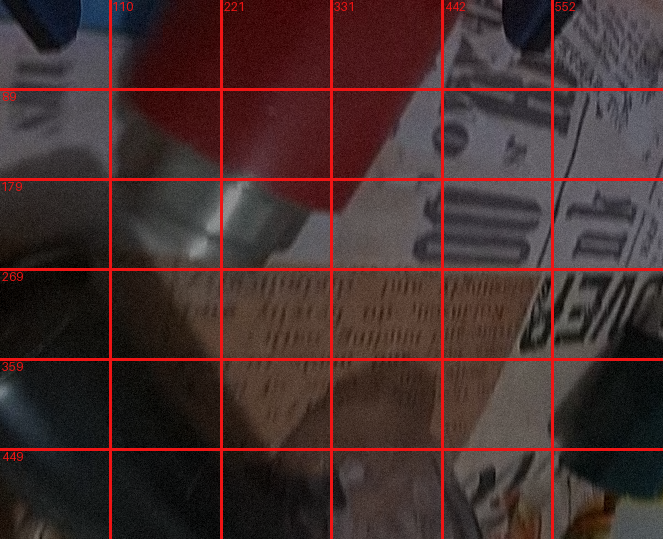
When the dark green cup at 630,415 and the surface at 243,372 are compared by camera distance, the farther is the dark green cup at 630,415.
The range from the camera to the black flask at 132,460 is 5.1 in.
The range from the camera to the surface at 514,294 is 9.2 in.
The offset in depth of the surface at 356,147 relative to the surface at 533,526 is -16.0 in.
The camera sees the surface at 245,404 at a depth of 8.1 in.
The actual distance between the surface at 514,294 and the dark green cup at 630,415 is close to 4.5 in.
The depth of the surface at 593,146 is 8.4 in.
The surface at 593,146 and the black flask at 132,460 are 8.0 in apart.
